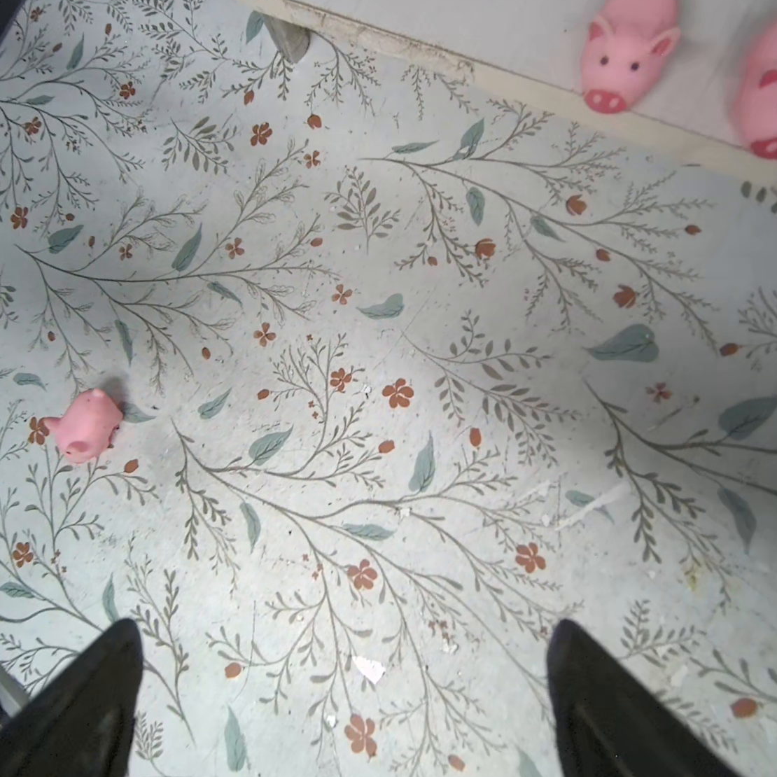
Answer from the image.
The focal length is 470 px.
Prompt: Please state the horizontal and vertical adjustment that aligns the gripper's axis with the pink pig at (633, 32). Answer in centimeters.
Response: 11.5 cm to the right / 11.7 cm up.

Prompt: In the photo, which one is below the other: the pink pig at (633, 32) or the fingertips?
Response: The fingertips.

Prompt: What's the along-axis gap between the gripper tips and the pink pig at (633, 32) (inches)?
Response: 6.2 in.

